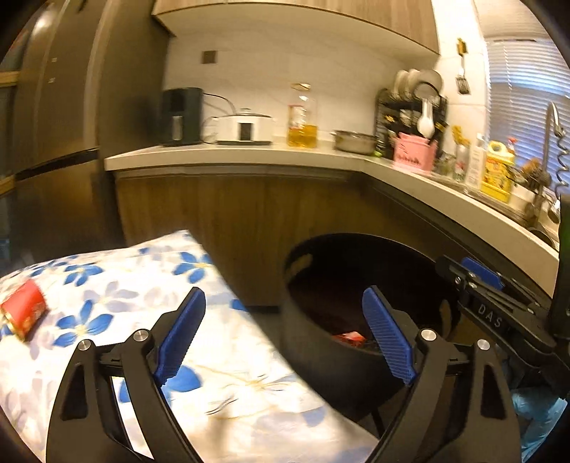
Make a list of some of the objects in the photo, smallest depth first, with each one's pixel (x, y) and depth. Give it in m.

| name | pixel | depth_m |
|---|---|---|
| red wrapper | [354, 338] | 0.335 |
| black trash bin | [326, 277] | 0.345 |
| pink plastic basket | [413, 151] | 0.663 |
| black dish rack | [389, 119] | 0.709 |
| black air fryer | [181, 120] | 0.849 |
| white rice cooker | [245, 127] | 0.863 |
| cooking oil bottle | [302, 128] | 0.980 |
| metal pot | [348, 141] | 1.033 |

